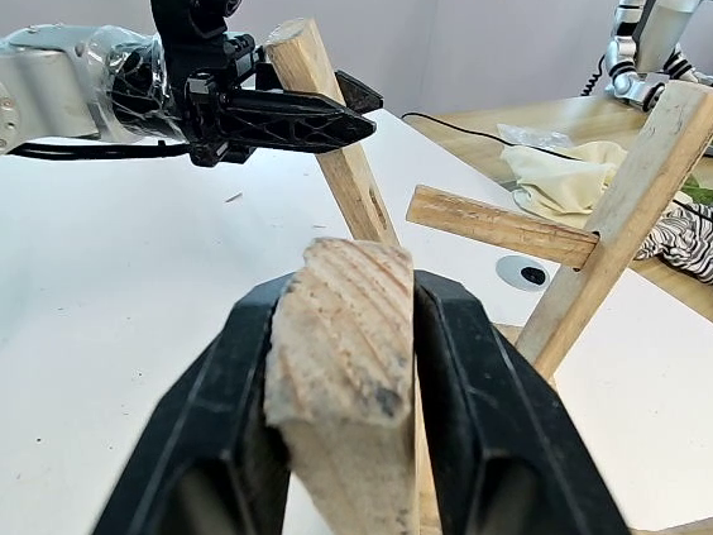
Which lies at the greater depth: the surface at 278,528 or the surface at 661,402?
A) the surface at 661,402 B) the surface at 278,528
-> A)
Please estimate how far the surface at 249,315 lies from the surface at 278,528.
A) 2.1 centimeters B) 3.9 centimeters C) 7.4 centimeters D) 1.1 centimeters
-> B)
Report the depth value at the surface at 365,125.
A) 39.0 centimeters B) 76.0 centimeters C) 20.0 centimeters D) 10.3 centimeters
-> C)
Compute the depth of the surface at 692,430 in camera coordinates.
A) 18.6 centimeters B) 30.2 centimeters C) 49.1 centimeters D) 79.9 centimeters
-> B)
